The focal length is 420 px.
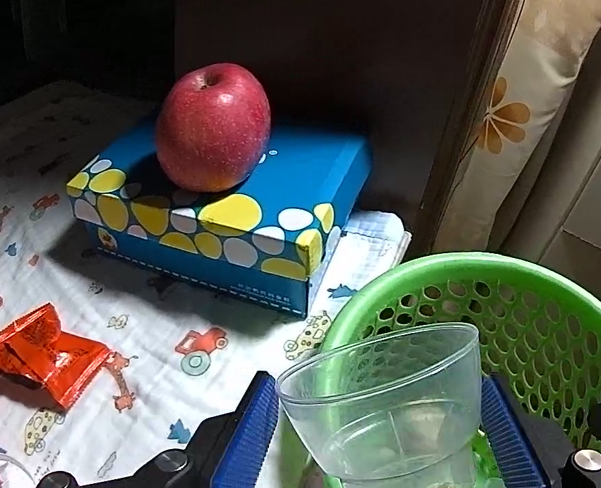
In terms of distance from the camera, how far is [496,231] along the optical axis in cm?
88.4

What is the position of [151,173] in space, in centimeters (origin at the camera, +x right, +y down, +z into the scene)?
(-12.0, -5.6, 31.9)

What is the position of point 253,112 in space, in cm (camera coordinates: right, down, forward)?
(-3.4, -8.8, 27.3)

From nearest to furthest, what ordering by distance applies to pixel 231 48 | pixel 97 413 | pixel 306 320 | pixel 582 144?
pixel 97 413 → pixel 306 320 → pixel 231 48 → pixel 582 144

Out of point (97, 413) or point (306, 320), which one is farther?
point (306, 320)

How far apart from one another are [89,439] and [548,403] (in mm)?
398

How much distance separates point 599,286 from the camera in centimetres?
57.0

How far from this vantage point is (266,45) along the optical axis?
0.360 meters

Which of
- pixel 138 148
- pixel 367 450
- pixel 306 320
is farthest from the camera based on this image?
pixel 138 148

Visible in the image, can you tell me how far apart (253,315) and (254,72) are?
0.751ft

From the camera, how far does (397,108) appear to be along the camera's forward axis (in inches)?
13.46

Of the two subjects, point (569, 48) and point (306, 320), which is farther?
point (569, 48)

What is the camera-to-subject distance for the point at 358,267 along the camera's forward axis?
1.175ft

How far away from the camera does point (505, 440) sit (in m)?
0.085

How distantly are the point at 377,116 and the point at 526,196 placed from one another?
0.604 metres

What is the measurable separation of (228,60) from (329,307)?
25.9 centimetres

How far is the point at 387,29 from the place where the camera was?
304 mm

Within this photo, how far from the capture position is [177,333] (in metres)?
0.312

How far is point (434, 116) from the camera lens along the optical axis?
330 mm

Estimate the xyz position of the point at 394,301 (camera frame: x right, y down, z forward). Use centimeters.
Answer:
(6.7, 4.1, 29.4)

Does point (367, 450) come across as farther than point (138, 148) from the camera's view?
No

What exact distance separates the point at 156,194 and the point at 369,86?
195mm

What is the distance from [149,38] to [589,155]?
692mm
